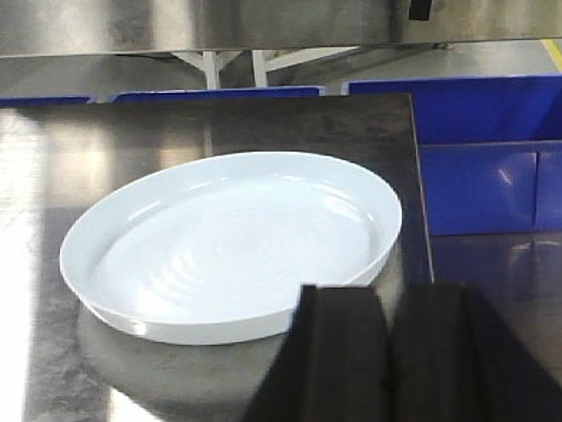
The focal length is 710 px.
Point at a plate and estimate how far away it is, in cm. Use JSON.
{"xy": [200, 252], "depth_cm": 39.8}
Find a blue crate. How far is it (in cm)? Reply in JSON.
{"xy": [521, 150], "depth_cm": 108.7}
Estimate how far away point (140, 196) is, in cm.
43.6
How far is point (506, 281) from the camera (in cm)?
103.9
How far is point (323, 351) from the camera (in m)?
0.096
